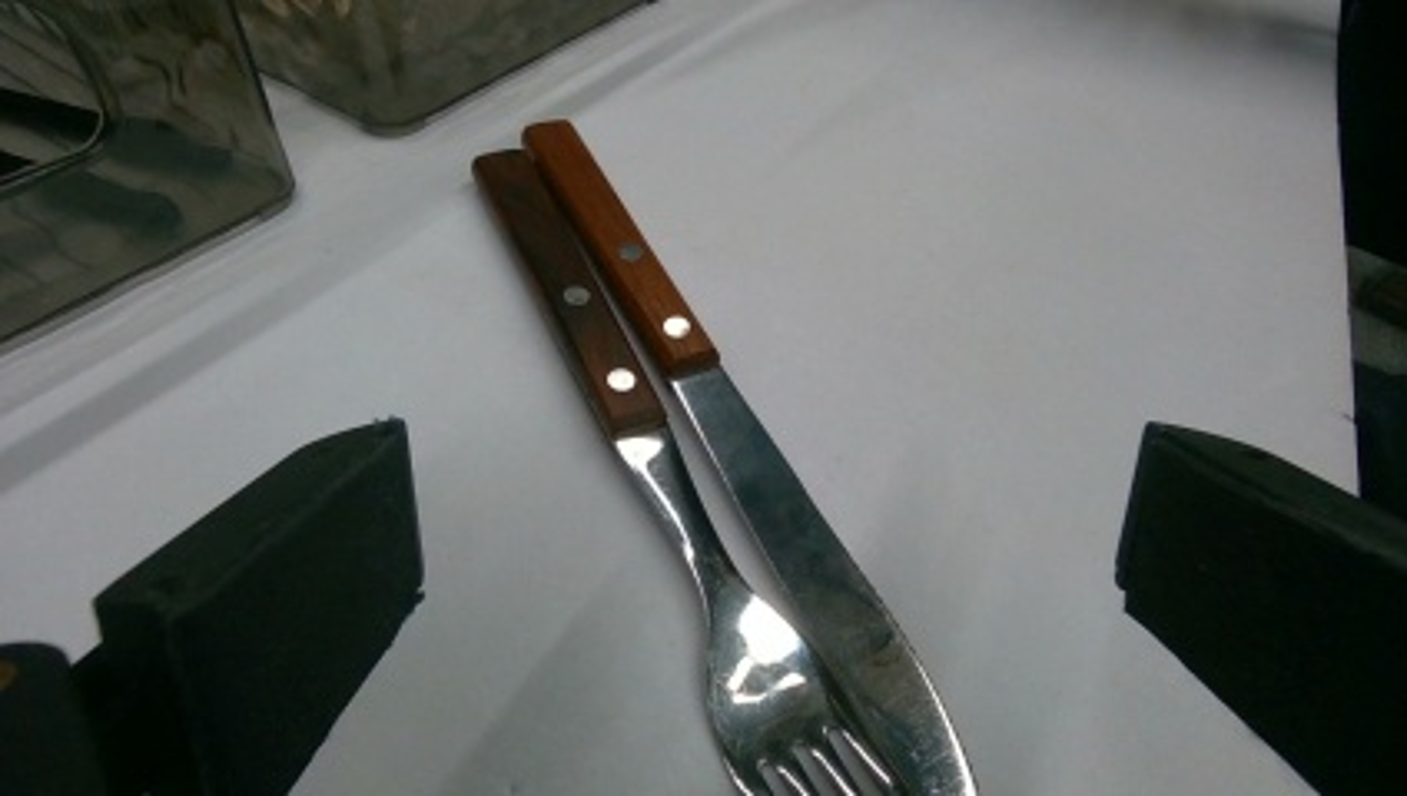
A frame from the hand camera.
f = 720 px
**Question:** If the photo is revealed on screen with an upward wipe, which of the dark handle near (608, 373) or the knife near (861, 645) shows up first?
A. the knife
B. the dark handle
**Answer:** A

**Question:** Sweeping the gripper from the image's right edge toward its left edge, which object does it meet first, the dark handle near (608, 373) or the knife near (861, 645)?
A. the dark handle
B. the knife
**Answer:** B

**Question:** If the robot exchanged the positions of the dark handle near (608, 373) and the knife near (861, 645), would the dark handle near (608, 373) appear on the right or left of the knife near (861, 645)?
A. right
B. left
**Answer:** A

